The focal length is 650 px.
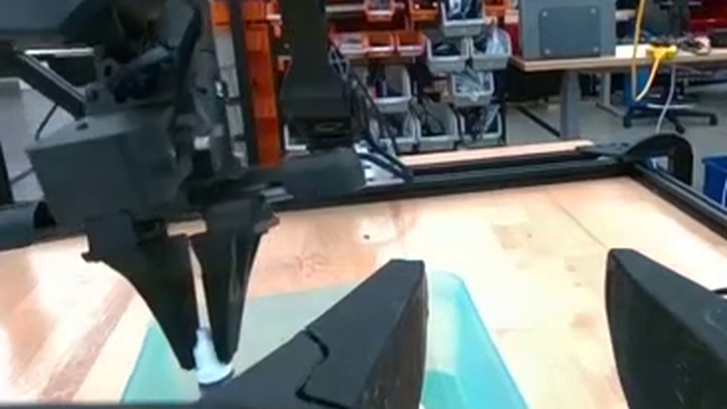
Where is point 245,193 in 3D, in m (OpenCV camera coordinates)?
(-0.054, -0.006, 0.310)

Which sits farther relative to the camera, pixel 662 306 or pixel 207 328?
pixel 207 328

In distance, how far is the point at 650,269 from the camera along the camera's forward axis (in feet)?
0.294

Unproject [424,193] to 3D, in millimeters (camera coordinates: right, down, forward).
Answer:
(72, -13, 741)

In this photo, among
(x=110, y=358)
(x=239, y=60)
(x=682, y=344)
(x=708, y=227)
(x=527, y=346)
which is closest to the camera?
(x=682, y=344)

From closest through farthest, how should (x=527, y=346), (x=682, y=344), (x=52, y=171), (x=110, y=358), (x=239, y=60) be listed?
(x=682, y=344) < (x=52, y=171) < (x=527, y=346) < (x=110, y=358) < (x=239, y=60)

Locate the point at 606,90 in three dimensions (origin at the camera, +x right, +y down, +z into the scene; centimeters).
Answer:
(142.1, -66.6, 356.4)

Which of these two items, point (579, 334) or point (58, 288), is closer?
point (579, 334)

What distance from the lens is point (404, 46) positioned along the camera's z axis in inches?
85.72

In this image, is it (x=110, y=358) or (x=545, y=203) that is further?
(x=545, y=203)

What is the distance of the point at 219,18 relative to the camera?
247.6cm

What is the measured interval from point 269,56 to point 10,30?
227.1 centimetres

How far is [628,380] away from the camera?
0.300ft

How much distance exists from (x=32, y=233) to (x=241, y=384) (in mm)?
283

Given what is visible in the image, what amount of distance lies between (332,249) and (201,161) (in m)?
0.334

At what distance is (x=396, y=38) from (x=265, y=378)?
222.8 centimetres

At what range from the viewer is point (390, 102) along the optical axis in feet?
7.640

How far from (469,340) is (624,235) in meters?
0.286

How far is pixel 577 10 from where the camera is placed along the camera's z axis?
208.7 centimetres

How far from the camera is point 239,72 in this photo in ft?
8.221

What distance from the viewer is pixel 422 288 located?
0.091 m

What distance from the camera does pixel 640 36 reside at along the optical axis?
2.439m

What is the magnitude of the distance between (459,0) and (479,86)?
306 millimetres
